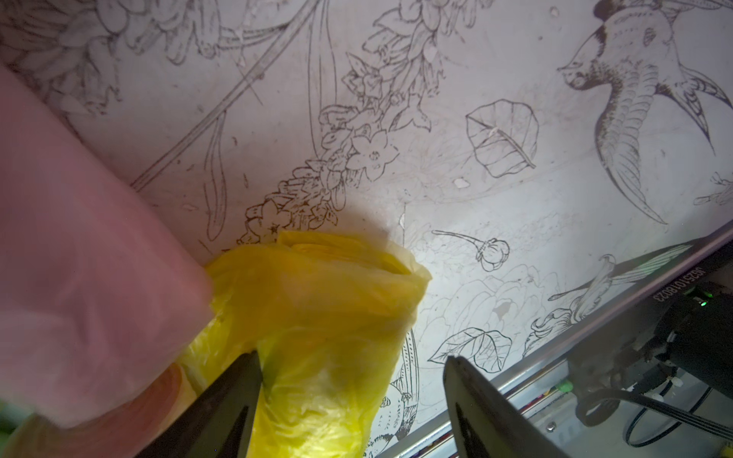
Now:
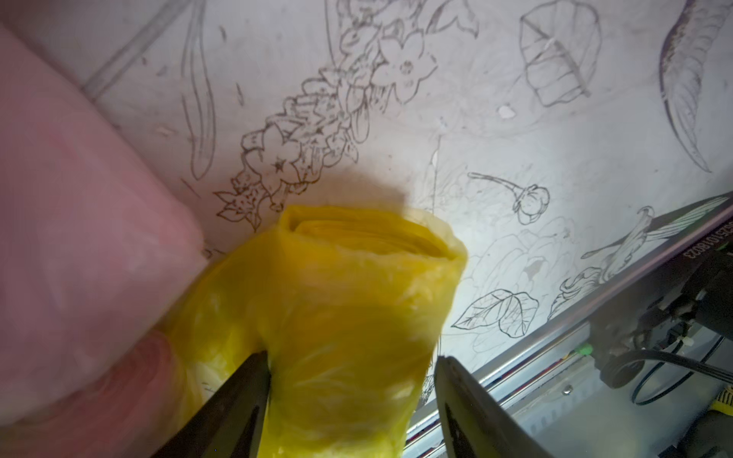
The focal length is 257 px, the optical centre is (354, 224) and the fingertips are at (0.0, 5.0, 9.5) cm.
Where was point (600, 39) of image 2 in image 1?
[538, 126]
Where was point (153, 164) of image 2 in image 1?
[179, 231]
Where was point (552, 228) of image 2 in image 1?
[516, 274]
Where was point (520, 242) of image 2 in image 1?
[486, 286]
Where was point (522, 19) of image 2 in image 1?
[467, 116]
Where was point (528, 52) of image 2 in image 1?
[475, 139]
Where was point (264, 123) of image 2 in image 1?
[263, 199]
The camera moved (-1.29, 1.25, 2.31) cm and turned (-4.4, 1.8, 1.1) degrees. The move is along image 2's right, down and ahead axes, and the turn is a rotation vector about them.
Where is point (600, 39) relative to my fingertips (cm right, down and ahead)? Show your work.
Same point in image 1: (538, 126)
Lens distortion: small
With the camera's turn undone = (538, 126) rotated by (4.4, -1.8, -1.1) degrees = (530, 102)
Disparity in x = 530 - 600 = -70 px
Pixels from centre = 530 - 354 = 176 px
Depth = (focal length * move right - pixels from centre * move ahead) / disparity = (257 * (-1.29) - 176 * 2.31) / (-70) = (-331.53 - 406.56) / (-70) = -738.09 / (-70) = 10.5 cm
Right of the camera ≈ 10.1 cm
Down from the camera ≈ -7.1 cm
Offset = (right, down, depth) - fingertips = (10.1, -7.1, 10.5) - (0.0, 5.0, 9.5) = (10.1, -12.1, 1.0) cm
Between the fingers? no
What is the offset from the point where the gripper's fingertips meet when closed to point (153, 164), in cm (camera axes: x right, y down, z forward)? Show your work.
Same point in image 1: (179, 231)
Lens distortion: small, but non-square pixels can throw off triangulation
Depth ≈ 7.5 cm
Right of the camera ≈ -5.9 cm
Down from the camera ≈ -1.6 cm
Offset = (right, down, depth) - fingertips = (-5.9, -1.6, 7.5) - (0.0, 5.0, 9.5) = (-5.9, -6.6, -2.0) cm
Between the fingers? no
